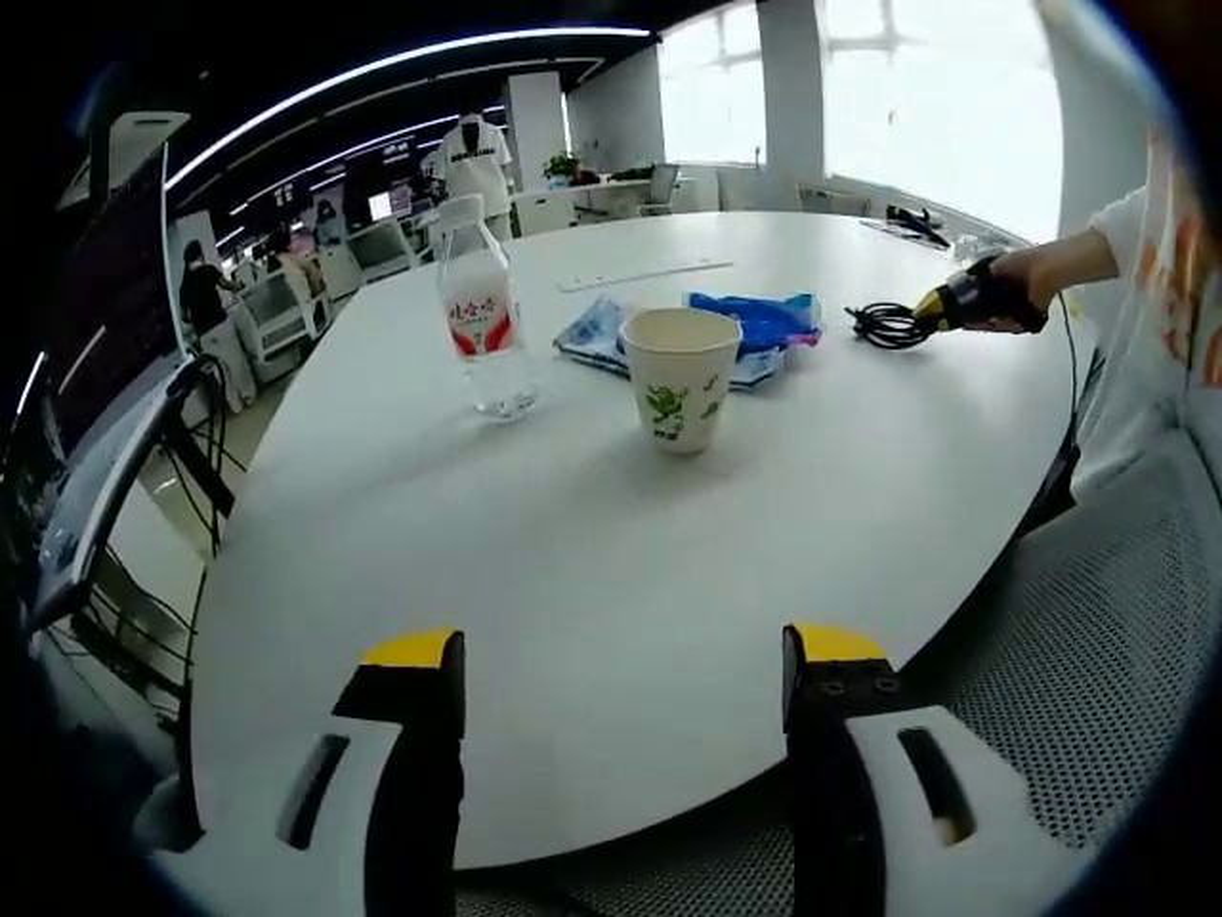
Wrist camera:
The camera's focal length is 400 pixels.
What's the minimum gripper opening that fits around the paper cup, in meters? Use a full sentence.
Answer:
The paper cup measures 0.062 meters across.
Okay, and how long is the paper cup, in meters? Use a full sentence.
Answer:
From one end to the other, the paper cup is roughly 0.092 meters.
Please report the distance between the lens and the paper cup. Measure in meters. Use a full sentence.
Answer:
The distance from the camera to the paper cup is 0.212 meters.
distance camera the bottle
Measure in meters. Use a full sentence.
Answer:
The bottle sits 0.237 meters from the camera.
